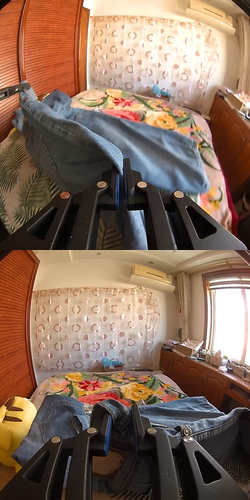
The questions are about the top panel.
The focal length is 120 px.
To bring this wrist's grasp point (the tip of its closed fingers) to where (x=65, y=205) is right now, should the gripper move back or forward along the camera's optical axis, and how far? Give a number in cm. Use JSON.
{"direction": "back", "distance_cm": 7.2}

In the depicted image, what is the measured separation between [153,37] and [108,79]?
3.506 feet

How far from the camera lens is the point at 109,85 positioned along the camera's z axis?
2081 mm

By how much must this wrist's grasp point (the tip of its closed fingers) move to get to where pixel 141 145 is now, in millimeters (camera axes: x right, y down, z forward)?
(57, 22, 260)

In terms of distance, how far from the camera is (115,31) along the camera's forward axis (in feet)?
5.12

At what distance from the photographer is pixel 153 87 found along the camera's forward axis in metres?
1.88

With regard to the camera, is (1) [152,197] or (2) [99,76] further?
(2) [99,76]

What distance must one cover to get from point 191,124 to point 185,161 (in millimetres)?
829

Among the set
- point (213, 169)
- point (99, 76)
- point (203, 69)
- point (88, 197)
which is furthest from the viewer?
point (99, 76)

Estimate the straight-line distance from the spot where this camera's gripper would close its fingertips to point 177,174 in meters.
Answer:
0.25

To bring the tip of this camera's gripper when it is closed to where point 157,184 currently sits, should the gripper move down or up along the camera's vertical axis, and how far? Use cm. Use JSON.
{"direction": "down", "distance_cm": 10.6}

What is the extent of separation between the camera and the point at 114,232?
17.3 centimetres

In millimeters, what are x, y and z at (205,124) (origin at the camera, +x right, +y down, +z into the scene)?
(851, -17, 1092)

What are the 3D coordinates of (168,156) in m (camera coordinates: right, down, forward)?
(0.135, 0.095, 0.353)

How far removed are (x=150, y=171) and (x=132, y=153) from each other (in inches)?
2.91

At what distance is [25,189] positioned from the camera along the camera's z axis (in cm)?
20.3

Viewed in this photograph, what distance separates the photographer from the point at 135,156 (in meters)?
0.34

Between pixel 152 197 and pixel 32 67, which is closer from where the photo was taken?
pixel 152 197

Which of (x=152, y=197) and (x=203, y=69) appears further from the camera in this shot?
(x=203, y=69)

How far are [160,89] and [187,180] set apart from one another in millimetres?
1754

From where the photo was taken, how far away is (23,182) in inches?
8.46

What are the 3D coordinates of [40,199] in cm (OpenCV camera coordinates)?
(-19.8, 17.3, 19.5)

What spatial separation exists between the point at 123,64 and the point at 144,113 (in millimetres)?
1178

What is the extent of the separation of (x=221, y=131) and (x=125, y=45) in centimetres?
188.0

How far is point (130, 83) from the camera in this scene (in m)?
1.97

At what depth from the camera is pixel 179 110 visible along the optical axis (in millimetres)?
1244

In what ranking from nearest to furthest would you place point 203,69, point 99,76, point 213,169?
point 213,169
point 203,69
point 99,76
